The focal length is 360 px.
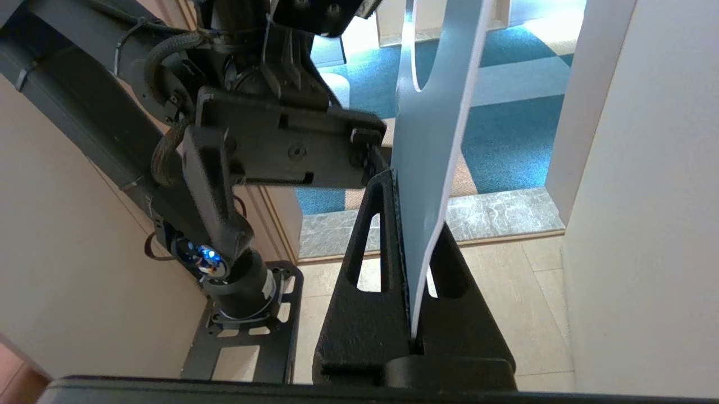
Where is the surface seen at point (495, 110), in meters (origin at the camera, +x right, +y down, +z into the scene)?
(0.701, -0.485, 1.862)

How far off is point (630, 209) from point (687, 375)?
307 mm

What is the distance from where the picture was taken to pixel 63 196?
0.656m

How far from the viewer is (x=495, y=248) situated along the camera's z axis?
1216mm

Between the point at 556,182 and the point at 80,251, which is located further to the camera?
the point at 556,182

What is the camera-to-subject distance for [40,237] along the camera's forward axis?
2.012ft

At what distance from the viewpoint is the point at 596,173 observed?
2.843ft

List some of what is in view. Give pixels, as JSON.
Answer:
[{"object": "sign", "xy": [432, 140]}]

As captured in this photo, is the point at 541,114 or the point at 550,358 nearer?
the point at 550,358

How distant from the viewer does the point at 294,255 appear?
4.203 feet

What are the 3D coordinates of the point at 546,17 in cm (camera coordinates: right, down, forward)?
(136.6, -136.6, 262.4)

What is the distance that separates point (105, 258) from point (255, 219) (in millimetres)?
414

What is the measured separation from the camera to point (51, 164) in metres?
0.637

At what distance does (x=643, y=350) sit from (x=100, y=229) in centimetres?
100.3

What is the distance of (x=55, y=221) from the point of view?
64.0 cm

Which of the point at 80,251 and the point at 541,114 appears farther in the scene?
the point at 541,114

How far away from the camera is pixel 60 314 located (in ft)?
2.112

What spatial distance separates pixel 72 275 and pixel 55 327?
3.64 inches
